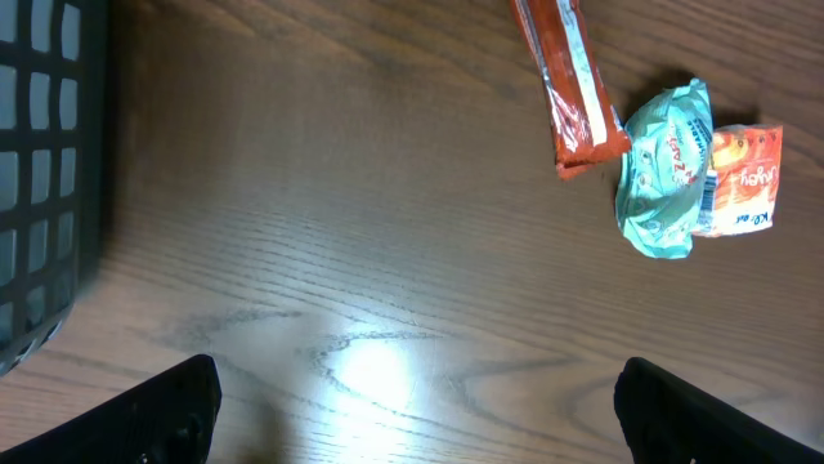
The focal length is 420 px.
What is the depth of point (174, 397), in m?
0.08
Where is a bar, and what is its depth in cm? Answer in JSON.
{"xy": [567, 90], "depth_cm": 26.7}
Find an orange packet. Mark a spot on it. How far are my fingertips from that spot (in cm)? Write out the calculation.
Where the fingertips would meet: at (410, 380), depth: about 9.5 cm
Orange packet: at (746, 182), depth: about 27.7 cm
Ahead = object depth - fingertip depth = 27.7 - 9.5 = 18.2 cm
Right of the fingertips: about 22.3 cm
Down from the fingertips: about -6.7 cm
Total distance = sqrt(ahead^2 + right^2 + down^2) = sqrt(18.2^2 + 22.3^2 + (-6.7)^2) = 29.6 cm
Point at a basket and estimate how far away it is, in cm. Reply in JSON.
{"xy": [39, 169], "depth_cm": 20.4}
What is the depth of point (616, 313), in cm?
33.3
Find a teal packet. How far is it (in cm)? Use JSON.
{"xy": [659, 169], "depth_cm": 27.1}
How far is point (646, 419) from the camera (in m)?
0.08
